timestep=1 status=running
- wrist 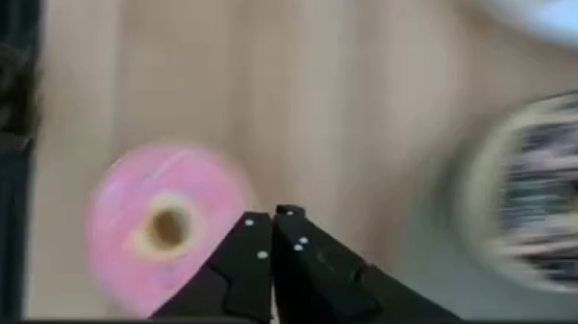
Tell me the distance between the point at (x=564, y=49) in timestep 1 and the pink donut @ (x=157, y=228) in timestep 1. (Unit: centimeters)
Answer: 21.4 centimetres
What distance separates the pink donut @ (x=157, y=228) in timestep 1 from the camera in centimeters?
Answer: 21.3 centimetres
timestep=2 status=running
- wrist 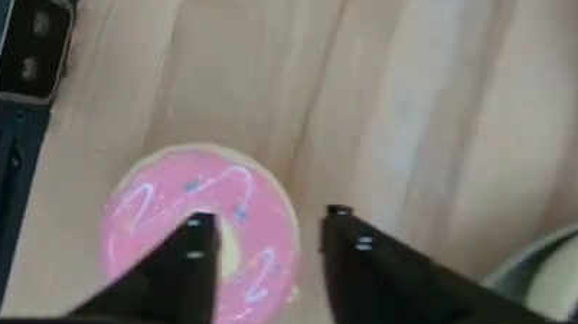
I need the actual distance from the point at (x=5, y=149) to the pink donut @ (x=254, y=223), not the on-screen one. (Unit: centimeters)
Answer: 12.0 centimetres
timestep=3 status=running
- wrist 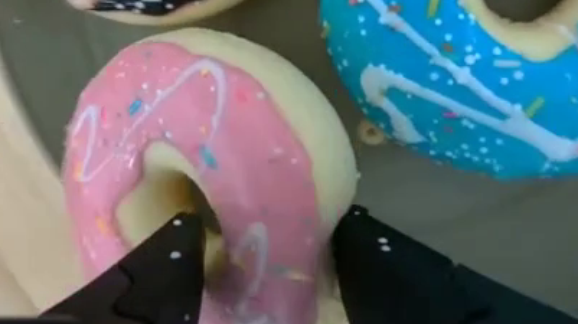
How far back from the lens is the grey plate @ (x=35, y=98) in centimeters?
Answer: 16.0 centimetres
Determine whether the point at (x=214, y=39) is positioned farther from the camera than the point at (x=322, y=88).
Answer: No
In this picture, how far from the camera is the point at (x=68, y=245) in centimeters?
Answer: 18.7 centimetres
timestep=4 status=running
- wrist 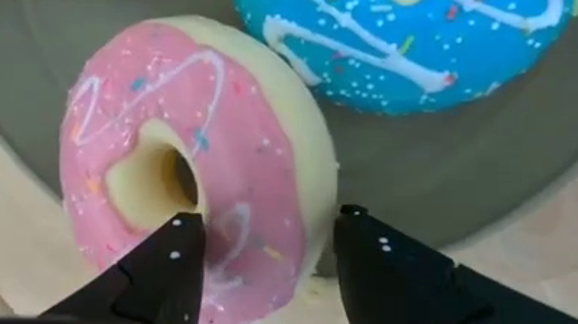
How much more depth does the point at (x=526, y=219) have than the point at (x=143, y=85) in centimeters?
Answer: 5.1 centimetres
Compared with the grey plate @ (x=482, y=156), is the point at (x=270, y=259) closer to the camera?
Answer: Yes
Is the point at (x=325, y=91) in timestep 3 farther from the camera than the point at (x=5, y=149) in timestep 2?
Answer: No
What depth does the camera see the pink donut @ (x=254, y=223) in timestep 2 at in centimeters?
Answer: 17.8 centimetres
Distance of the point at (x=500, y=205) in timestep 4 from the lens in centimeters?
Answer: 13.5 centimetres
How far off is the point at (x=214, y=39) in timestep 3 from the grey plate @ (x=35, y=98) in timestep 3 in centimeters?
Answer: 9.6 centimetres
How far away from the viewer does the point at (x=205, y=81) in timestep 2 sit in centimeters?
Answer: 20.1 centimetres
